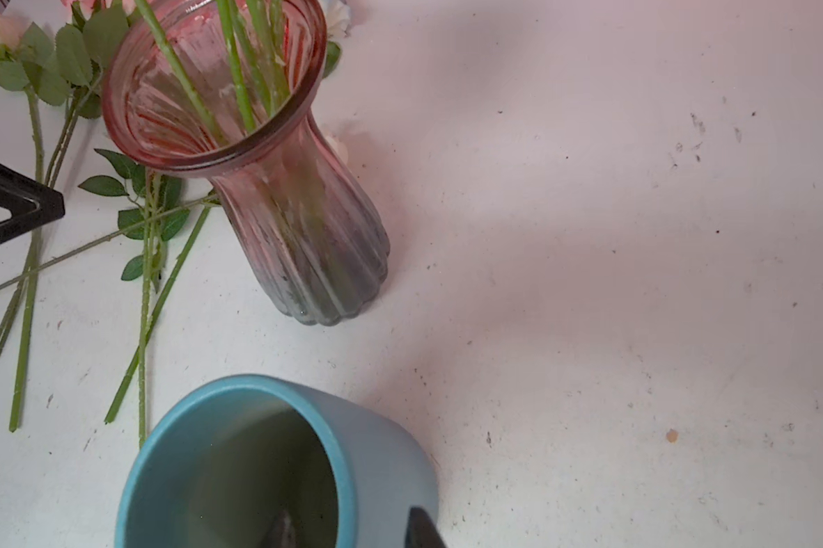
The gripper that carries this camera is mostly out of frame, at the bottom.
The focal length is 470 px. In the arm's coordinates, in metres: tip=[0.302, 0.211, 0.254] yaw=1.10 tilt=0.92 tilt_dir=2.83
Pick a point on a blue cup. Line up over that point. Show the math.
Blue cup: pixel (193, 515)
Where the gripper would land: (368, 529)
Gap right in the image ≈ -0.067 m
Gap up in the image ≈ 0.002 m
Image right, in the arm's axes = (cos(yaw), sin(yaw)) = (cos(1.10), sin(1.10)) = (0.454, 0.891)
Image up, in the arm's axes = (-sin(yaw), cos(yaw)) = (-0.891, 0.454)
Move = gap right × image right + gap up × image up = -0.067 × (0.454, 0.891) + 0.002 × (-0.891, 0.454) = (-0.032, -0.059) m
Target = tip + move = (0.302, 0.211) + (-0.032, -0.059) = (0.270, 0.152) m
Length of the move = √((-0.032)² + (-0.059)²) = 0.067 m
Lined up to begin with (within 0.02 m)? 0.067 ≥ 0.02, so no
